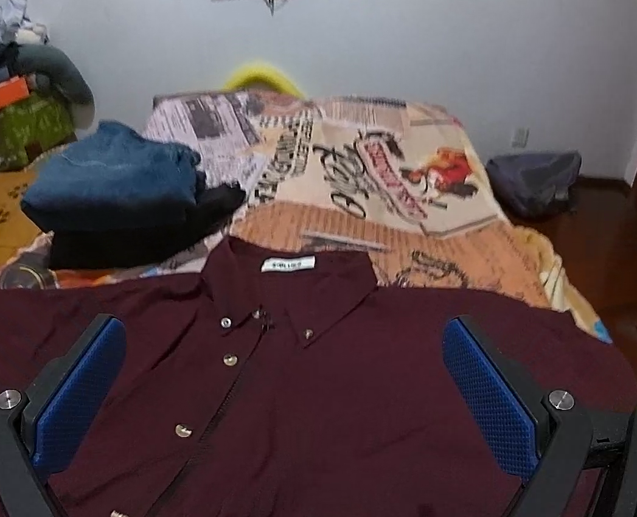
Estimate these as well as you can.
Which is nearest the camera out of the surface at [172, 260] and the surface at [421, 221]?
the surface at [172, 260]
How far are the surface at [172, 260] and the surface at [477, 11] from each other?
~153.0 cm
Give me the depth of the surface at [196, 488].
~20.9 cm
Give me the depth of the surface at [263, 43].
~135.0 cm
